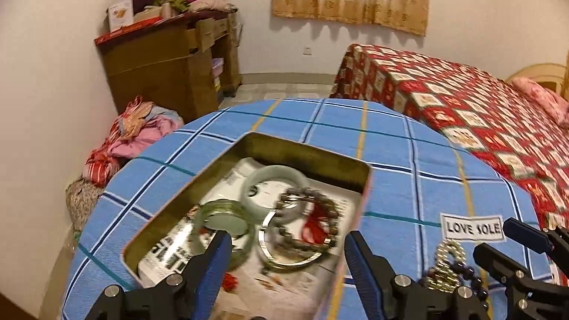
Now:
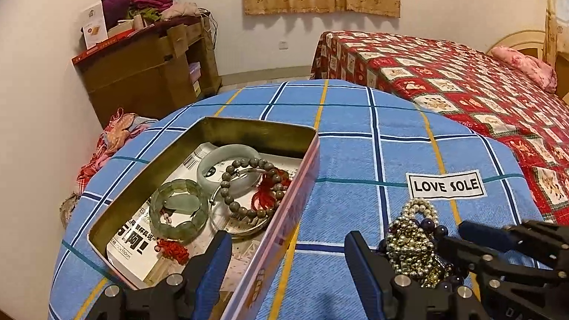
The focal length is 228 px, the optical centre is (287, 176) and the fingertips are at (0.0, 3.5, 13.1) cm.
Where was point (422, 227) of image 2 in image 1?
[453, 268]
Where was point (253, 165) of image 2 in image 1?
[307, 194]
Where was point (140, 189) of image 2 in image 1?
[179, 204]
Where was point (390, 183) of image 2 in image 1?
[426, 222]
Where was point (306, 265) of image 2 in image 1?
[354, 299]
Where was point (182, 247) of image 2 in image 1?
[229, 275]
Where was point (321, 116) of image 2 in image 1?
[363, 144]
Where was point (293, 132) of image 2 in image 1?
[340, 161]
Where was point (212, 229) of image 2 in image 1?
[260, 258]
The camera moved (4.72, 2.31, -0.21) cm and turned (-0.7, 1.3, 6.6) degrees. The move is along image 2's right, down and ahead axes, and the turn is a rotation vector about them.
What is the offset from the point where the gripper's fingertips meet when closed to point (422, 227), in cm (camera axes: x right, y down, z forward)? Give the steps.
In image 1: (453, 268)
Lens distortion: too large to triangulate
Estimated depth ≈ 15.7 cm
Right of the camera ≈ 10.9 cm
Down from the camera ≈ 4.1 cm
Offset = (right, down, depth) - fingertips = (10.9, 4.1, 15.7) - (0.0, 3.5, 13.1) = (10.9, 0.6, 2.6) cm
Between the fingers? no
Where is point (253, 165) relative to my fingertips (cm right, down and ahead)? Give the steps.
In image 1: (307, 194)
Lens distortion: small
Corrected for the turn = (307, 194) rotated by (0.7, -1.3, -6.6) degrees = (304, 189)
Shift in x = 304 - 253 = 51 px
Pixels from centre = 304 - 287 = 17 px
Depth = (focal length * move right - pixels from centre * move ahead) / shift = (228 * 4.72 - 17 * (-0.21)) / 51 = (1076.16 - (-3.57)) / 51 = 1079.73 / 51 = 21.2 cm
Right of the camera = (x - centre x) * depth / focal length = (253 - 287) * 21.2 / 228 = -3.2 cm
Down from the camera = (y - centre y) * depth / focal length = (165 - 176) * 21.2 / 228 = -1.0 cm
Offset = (right, down, depth) - fingertips = (-3.2, -1.0, 21.2) - (0.0, 3.5, 13.1) = (-3.2, -4.5, 8.1) cm
Between the fingers? no
